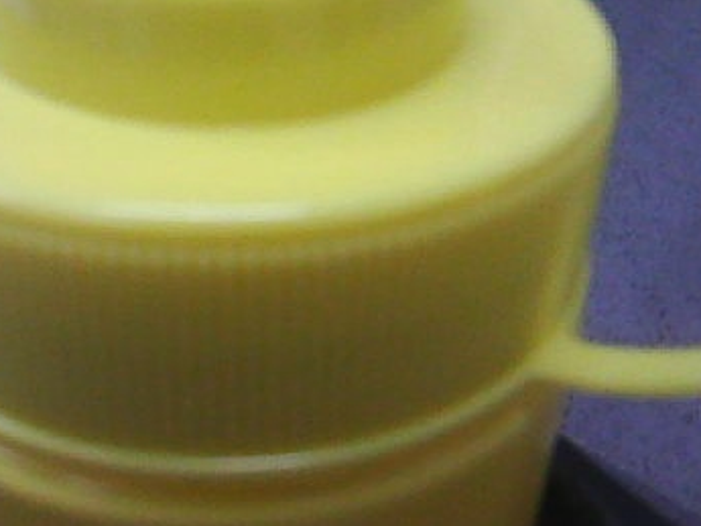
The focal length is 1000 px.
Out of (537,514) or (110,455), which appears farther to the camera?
(537,514)

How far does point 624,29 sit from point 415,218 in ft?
2.04

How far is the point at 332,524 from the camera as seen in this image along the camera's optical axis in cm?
7.2

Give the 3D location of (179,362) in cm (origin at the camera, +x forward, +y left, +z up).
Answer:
(6.2, 1.1, -0.6)

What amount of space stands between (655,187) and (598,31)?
451 millimetres

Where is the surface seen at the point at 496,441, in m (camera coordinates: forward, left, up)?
(0.079, -0.011, -0.013)

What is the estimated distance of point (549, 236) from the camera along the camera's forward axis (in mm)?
70

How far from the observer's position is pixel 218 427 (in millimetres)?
65

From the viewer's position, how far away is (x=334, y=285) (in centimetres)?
6.1

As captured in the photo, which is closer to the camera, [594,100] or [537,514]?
[594,100]

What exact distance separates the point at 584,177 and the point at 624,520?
0.131 ft

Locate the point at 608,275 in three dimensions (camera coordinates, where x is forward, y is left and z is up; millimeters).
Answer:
(442, -108, -5)

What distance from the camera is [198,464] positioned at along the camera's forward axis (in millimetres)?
66

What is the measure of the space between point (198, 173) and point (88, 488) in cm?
2.4

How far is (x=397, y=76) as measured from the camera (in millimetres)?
69

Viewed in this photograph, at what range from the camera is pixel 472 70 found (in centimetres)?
7.2

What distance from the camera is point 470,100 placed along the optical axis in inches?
2.72

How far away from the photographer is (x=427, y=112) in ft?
0.22

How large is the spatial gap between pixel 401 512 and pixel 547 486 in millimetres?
33

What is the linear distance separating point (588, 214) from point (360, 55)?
0.02m
